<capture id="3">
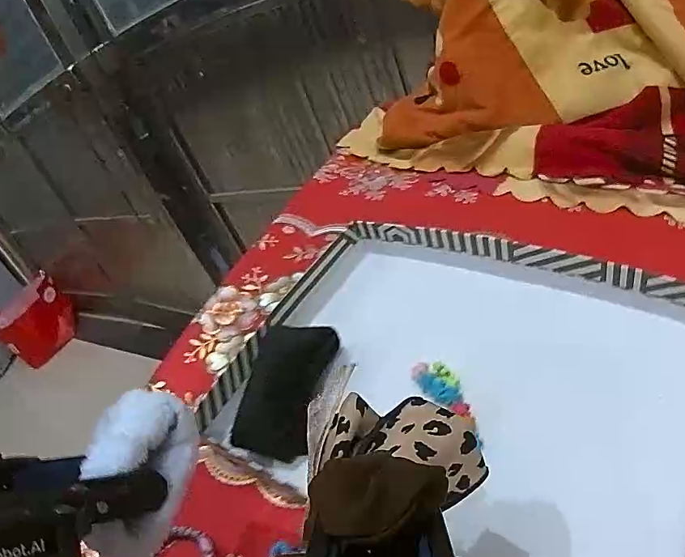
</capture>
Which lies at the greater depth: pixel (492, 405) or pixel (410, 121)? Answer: My answer is pixel (410, 121).
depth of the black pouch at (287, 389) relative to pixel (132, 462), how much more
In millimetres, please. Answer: Around 133 mm deeper.
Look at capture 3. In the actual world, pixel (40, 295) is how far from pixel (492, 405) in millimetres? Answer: Close to 2401 mm.
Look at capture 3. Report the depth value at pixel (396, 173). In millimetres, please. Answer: Pixel (396, 173) sits about 561 mm away.
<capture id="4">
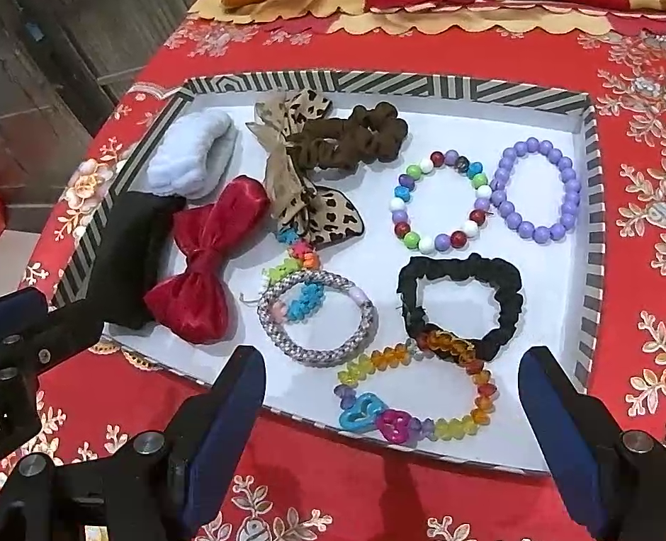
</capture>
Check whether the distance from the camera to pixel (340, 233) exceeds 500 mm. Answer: Nope.
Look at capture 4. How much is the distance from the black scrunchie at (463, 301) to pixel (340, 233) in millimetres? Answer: Around 80 mm.
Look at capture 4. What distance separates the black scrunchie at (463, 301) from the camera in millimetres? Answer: Estimated at 224 mm.
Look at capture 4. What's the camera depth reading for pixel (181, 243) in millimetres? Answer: Maybe 274 mm.
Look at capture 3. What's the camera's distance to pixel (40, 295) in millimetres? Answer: Around 2119 mm.
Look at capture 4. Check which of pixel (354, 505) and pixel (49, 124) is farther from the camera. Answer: The more distant is pixel (49, 124).
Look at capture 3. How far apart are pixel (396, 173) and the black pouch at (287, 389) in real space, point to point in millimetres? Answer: 323 mm
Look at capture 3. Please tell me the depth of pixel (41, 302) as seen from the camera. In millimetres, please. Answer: Its depth is about 2123 mm.
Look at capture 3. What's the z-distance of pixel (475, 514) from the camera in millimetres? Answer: Looks like 244 mm.
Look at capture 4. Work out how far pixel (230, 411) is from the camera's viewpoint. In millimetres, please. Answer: 91 mm.
